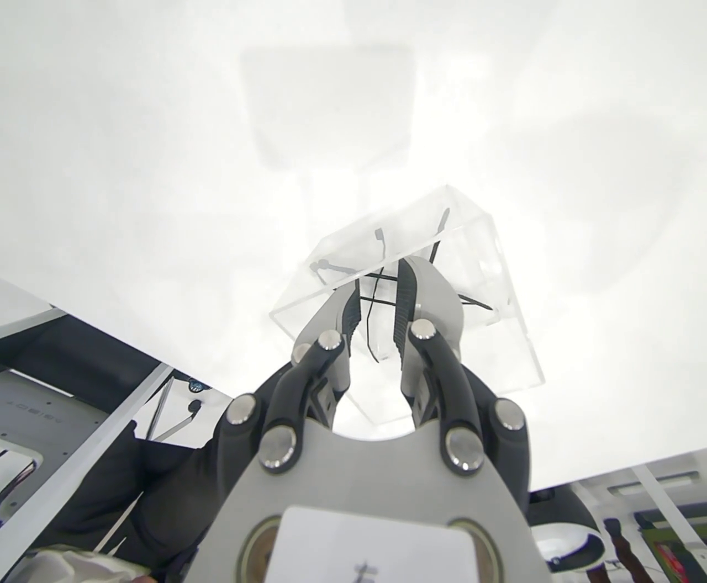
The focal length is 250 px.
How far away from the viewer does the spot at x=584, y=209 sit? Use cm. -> 11.7
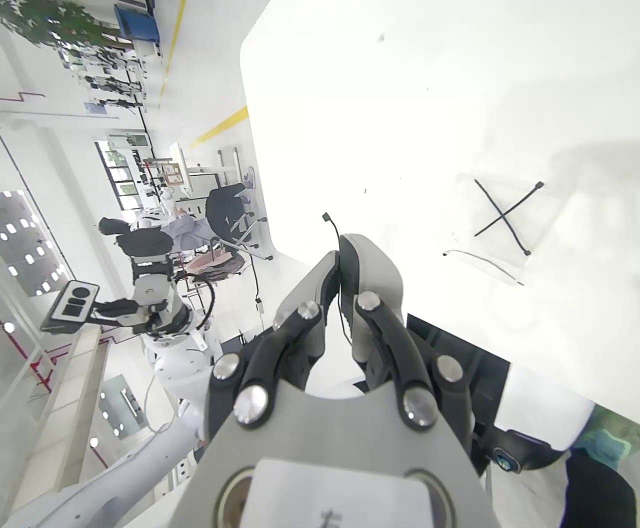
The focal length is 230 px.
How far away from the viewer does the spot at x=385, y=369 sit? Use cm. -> 7.3
